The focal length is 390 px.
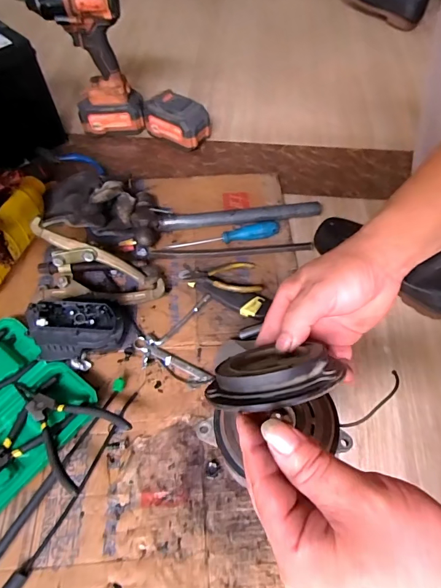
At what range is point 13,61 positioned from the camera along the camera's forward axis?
692mm

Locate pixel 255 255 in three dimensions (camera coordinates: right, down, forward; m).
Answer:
(0.061, -0.066, 0.666)

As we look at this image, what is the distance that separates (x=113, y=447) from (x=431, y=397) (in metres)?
0.43

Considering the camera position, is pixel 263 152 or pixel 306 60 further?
pixel 306 60

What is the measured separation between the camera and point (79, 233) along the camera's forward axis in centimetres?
70.3

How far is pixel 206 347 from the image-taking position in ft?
1.90

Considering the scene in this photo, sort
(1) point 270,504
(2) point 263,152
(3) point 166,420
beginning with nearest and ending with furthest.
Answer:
(1) point 270,504 < (3) point 166,420 < (2) point 263,152

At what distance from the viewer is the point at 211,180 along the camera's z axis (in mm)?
770

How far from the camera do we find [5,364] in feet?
1.79

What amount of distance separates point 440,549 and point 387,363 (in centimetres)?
43.3

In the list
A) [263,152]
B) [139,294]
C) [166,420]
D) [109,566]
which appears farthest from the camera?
[263,152]

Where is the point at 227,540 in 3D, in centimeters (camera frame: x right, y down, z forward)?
(0.8, 28.8, 45.3)

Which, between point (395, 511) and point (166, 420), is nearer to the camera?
point (395, 511)

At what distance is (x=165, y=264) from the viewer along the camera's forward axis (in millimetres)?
659

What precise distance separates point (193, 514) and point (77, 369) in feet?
0.81

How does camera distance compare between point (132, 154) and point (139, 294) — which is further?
point (132, 154)

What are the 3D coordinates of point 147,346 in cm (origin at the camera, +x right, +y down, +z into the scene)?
(-10.7, 7.7, 57.1)

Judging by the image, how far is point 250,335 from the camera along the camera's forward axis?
0.57 m

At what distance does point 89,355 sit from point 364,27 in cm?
123.4

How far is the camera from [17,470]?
1.567 feet

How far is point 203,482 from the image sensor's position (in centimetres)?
48.6

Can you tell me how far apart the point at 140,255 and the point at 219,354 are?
0.23 meters

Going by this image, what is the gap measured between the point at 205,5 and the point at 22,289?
1.15m
